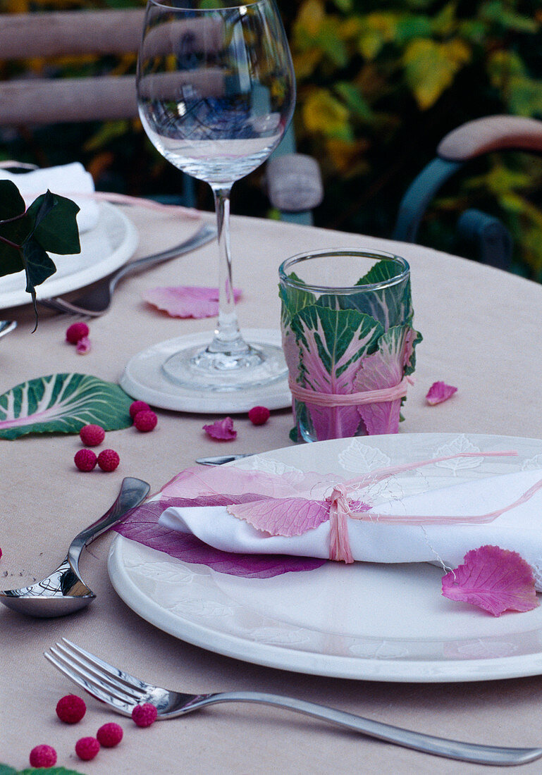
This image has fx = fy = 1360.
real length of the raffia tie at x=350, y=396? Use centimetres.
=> 6.2 centimeters
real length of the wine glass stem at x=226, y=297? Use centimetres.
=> 10.6 centimeters
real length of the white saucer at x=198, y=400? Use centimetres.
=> 10.3 centimeters
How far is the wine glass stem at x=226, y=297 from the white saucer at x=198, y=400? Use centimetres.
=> 7.7 centimeters
